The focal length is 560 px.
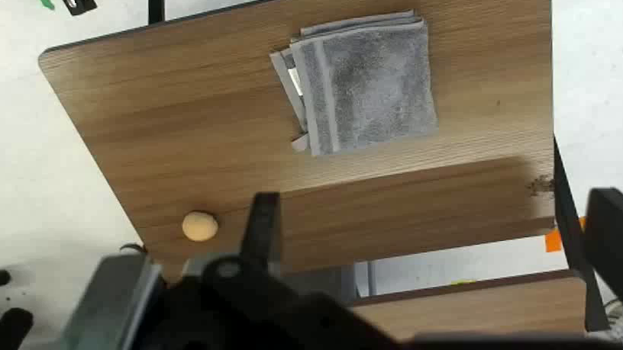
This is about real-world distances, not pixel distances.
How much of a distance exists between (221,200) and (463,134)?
14.24 inches

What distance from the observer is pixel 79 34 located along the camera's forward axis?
143.4cm

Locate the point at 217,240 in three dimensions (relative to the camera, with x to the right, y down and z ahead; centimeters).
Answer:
(-14.4, 10.2, 88.7)

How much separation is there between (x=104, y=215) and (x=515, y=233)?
4.514ft

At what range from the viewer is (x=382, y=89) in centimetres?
67.8

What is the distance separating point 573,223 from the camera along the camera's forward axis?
0.788 meters

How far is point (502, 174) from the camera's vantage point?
2.532ft

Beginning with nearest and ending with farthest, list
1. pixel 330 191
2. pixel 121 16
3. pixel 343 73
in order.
1. pixel 343 73
2. pixel 330 191
3. pixel 121 16

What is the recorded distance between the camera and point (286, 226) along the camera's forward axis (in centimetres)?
85.9

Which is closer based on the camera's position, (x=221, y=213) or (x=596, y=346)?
(x=596, y=346)

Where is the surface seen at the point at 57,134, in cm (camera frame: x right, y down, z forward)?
(-71.8, -11.7, 163.0)

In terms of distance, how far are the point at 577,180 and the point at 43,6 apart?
59.61 inches

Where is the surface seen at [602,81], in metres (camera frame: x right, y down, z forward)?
(0.754, -0.244, 1.405)

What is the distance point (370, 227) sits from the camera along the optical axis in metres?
0.850

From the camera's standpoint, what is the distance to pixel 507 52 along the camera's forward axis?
66.1cm

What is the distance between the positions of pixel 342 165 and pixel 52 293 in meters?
1.671

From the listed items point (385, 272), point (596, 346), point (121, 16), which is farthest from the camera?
point (385, 272)

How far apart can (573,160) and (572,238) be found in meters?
0.885

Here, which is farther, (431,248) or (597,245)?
(431,248)

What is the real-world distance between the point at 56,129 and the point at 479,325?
131.6 cm

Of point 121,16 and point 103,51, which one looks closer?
point 103,51

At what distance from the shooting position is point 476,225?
32.74 inches

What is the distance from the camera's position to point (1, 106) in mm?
1582
